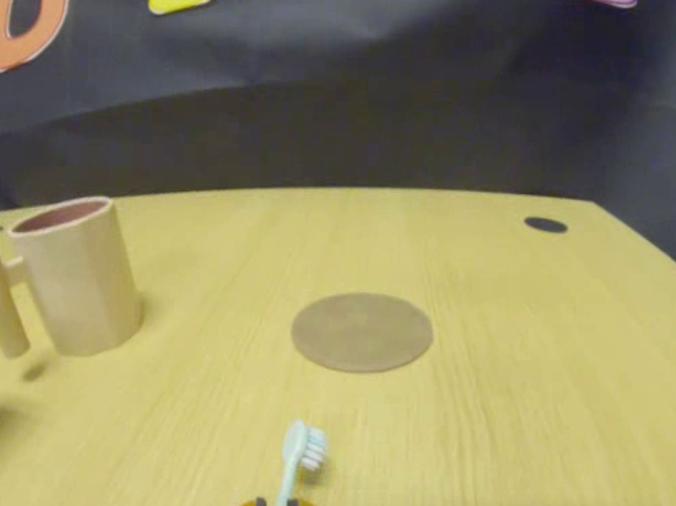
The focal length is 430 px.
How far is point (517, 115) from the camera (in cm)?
47.0
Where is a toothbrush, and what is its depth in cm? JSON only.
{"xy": [302, 443], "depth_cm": 17.6}
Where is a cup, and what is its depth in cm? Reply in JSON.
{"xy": [74, 267], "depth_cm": 24.5}
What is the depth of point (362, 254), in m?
0.39
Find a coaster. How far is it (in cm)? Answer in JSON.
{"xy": [363, 331], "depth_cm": 27.9}
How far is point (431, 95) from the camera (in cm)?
48.8
